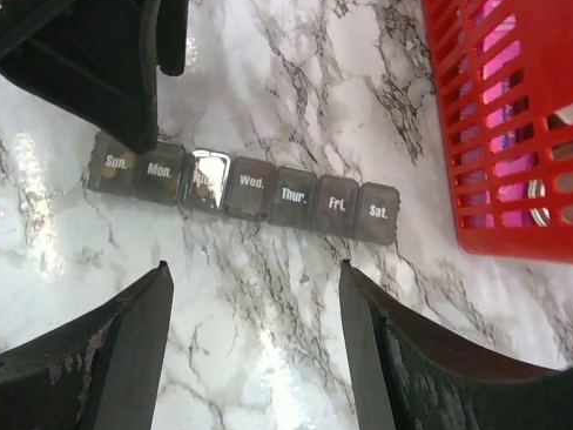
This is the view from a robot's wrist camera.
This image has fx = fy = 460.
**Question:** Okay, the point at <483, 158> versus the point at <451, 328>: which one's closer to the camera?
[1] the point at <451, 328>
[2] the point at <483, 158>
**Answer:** [2] the point at <483, 158>

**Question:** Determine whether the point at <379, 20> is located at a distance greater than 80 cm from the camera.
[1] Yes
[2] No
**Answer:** [2] No

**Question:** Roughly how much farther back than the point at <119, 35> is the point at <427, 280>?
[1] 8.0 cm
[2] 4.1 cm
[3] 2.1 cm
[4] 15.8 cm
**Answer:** [4] 15.8 cm

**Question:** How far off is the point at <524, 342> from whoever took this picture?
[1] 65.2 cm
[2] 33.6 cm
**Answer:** [2] 33.6 cm

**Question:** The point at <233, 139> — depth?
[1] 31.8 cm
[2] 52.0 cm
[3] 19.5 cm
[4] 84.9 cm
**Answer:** [1] 31.8 cm

